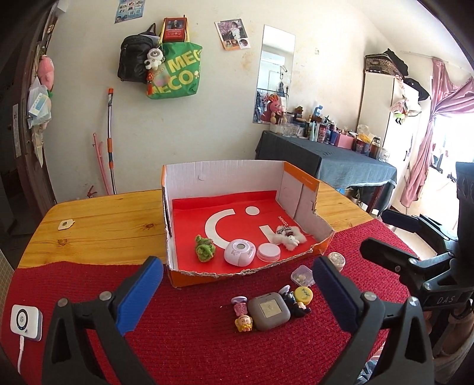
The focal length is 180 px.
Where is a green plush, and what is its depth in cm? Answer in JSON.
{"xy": [204, 246], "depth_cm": 26.3}
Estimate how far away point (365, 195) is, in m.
1.551
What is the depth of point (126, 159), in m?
1.116
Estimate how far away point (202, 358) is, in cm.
15.1
